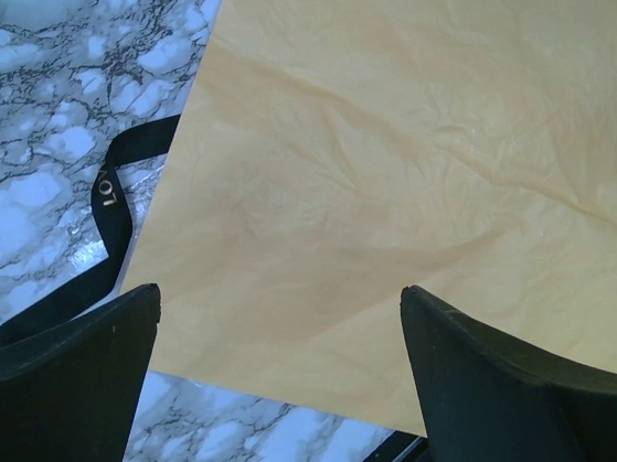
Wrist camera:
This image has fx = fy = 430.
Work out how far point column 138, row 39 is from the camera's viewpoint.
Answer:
308 mm
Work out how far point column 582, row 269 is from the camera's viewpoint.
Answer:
419 mm
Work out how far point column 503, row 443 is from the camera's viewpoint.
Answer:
78 mm
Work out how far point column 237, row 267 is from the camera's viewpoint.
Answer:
341 mm
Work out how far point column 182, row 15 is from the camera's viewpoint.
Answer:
313 mm
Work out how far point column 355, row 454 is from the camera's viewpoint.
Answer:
387 mm
